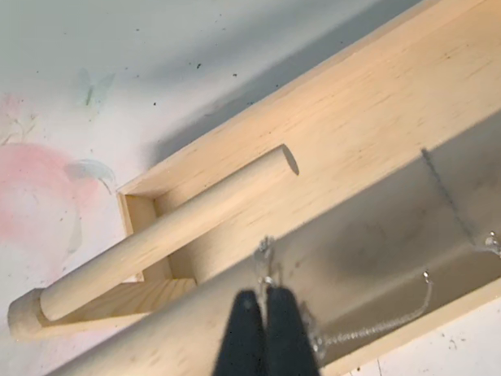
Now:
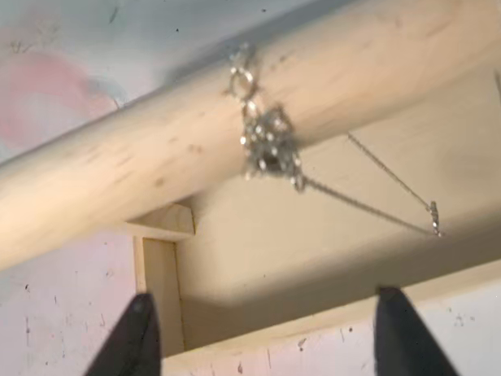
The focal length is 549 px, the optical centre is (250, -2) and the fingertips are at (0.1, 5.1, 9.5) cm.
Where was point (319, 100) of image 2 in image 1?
[332, 296]
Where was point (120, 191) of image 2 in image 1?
out of view
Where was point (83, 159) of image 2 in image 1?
[147, 362]
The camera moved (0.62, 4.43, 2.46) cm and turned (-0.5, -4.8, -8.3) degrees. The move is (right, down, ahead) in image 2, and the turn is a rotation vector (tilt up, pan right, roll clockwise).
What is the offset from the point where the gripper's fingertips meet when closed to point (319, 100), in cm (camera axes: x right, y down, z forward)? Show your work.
Same point in image 1: (332, 296)
Lens distortion: small, but non-square pixels can throw off triangulation
Estimated depth ~ 8.9 cm
Right of the camera ~ 1.1 cm
Down from the camera ~ 1.5 cm
Offset = (right, down, depth) - fingertips = (1.1, 1.5, 8.9) - (0.1, 5.1, 9.5) = (1.0, -3.6, -0.6) cm
Would the fingertips close on that exact spot? no
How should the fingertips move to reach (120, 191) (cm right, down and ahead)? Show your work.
Same point in image 1: out of view, so can't triangulate
Estimated depth ~ 10.0 cm
Right of the camera ~ -2.4 cm
Down from the camera ~ 3.3 cm
Offset = (right, down, depth) - fingertips = (-2.4, 3.3, 10.0) - (0.1, 5.1, 9.5) = (-2.5, -1.8, 0.5) cm
Would the fingertips close on that exact spot? maybe
